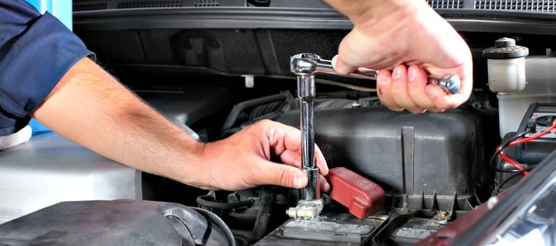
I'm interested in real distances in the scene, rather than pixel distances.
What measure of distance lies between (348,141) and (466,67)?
0.33 metres

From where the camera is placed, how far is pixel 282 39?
146 centimetres

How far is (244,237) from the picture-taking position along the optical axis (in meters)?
1.14

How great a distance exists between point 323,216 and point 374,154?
146mm

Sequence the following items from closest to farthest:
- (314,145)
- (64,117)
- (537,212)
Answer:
(537,212), (314,145), (64,117)

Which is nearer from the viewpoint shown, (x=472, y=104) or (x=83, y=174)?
(x=83, y=174)

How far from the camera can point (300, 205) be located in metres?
1.11

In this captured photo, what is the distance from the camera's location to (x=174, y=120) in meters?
1.42

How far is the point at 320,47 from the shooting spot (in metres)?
1.47

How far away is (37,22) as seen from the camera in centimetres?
131

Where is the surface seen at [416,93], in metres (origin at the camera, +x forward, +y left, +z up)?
(0.94, -0.18, 0.04)

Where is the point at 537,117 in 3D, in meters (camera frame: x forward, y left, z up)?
(1.15, -0.42, 0.01)

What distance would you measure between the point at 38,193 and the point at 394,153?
0.61 m

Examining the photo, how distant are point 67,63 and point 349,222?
23.7 inches

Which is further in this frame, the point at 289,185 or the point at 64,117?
the point at 64,117

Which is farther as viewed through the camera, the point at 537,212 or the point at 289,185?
the point at 289,185

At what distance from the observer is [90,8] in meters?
1.64

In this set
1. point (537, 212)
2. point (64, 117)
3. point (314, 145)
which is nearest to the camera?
point (537, 212)

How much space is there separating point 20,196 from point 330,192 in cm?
54

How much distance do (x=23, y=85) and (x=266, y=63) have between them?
511mm

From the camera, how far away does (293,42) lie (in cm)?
147

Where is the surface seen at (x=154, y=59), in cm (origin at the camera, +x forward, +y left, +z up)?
(168, 29, 15)

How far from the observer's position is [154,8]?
1.53 metres
